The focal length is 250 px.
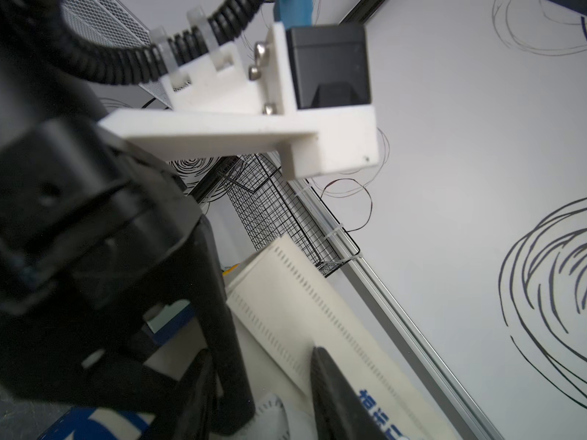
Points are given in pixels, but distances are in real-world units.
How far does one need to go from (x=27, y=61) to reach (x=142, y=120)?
0.034 m

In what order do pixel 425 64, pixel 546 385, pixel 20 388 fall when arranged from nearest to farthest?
pixel 20 388
pixel 546 385
pixel 425 64

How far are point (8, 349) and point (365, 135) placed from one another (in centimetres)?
12.0

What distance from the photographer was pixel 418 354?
44.0cm

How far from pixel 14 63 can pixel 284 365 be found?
12.2 cm

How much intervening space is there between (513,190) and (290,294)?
1.720ft

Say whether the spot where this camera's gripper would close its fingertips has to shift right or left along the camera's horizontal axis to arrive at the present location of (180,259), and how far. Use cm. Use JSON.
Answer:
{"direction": "left", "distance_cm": 2.2}

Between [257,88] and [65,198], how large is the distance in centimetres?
7.1

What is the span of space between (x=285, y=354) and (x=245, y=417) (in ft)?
0.094

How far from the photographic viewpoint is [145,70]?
0.241 ft

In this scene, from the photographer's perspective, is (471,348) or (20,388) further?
(471,348)

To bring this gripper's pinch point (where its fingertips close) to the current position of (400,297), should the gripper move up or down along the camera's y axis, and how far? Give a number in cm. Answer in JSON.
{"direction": "down", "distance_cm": 8.8}

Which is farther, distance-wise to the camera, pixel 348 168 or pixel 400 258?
pixel 400 258

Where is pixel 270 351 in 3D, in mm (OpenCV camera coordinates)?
(-10, 49, 97)

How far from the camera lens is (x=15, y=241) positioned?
0.114 feet

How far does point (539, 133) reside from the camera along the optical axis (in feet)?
1.523

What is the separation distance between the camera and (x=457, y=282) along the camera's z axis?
1.553ft

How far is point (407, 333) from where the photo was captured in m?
0.455

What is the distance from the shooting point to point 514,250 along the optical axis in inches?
17.79

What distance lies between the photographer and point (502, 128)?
1.590 feet

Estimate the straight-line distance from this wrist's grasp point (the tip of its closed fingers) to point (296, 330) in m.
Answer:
0.016

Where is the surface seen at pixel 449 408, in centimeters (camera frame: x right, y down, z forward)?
(25.7, 29.5, 45.1)

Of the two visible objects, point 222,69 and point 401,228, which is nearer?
point 222,69

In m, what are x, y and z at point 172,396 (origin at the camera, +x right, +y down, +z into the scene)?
(-0.034, 0.046, 0.065)

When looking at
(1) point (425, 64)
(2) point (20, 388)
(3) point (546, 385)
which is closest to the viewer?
(2) point (20, 388)

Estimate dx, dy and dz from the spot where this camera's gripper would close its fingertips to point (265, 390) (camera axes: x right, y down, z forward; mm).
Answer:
(-1, 16, 8)

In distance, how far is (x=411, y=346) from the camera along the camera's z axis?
445 mm
